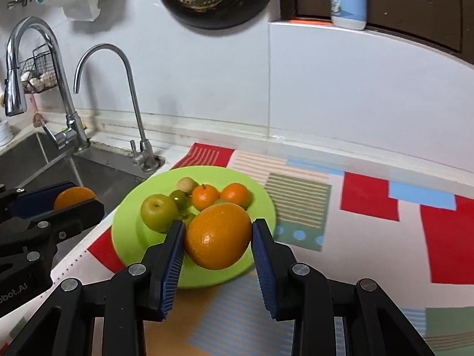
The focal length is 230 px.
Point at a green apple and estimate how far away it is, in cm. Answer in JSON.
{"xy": [159, 212], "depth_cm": 27.5}
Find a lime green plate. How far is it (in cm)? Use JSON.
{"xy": [131, 237], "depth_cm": 27.9}
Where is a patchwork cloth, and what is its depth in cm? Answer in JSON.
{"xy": [358, 212], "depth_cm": 29.9}
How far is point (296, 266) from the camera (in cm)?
7.8
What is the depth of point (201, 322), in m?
0.19
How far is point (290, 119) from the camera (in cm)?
39.0
